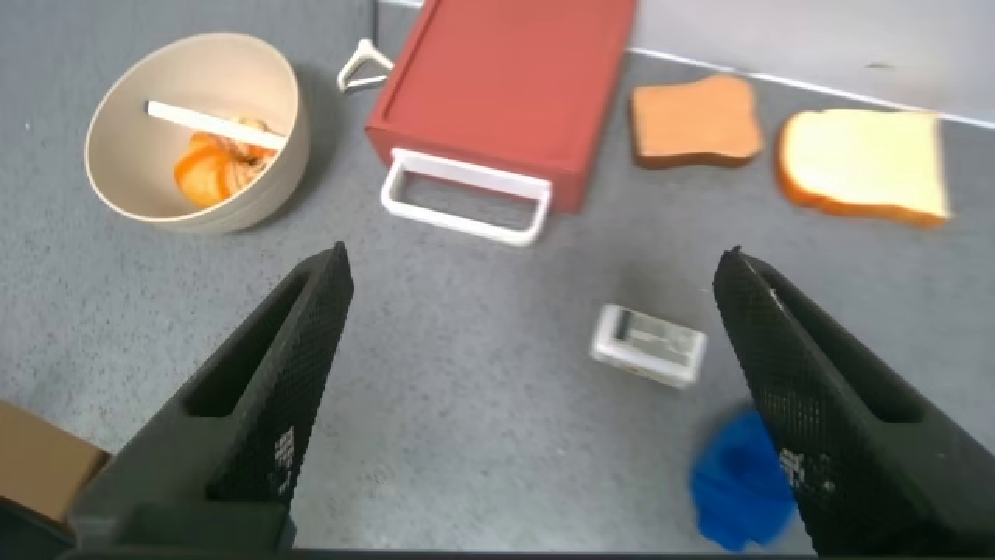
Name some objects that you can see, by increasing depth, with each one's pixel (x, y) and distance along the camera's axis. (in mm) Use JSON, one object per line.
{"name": "blue cloth", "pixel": [742, 495], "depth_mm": 338}
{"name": "white digital timer", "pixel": [645, 346], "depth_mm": 388}
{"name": "bread slice", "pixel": [849, 162], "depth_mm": 444}
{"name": "bread slice", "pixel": [712, 120], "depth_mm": 465}
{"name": "beige bowl", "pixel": [129, 157], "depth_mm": 469}
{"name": "brown cardboard box", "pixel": [44, 467], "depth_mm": 473}
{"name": "white plastic stick", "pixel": [184, 117], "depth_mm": 488}
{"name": "white plastic hook", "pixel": [366, 50], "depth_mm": 553}

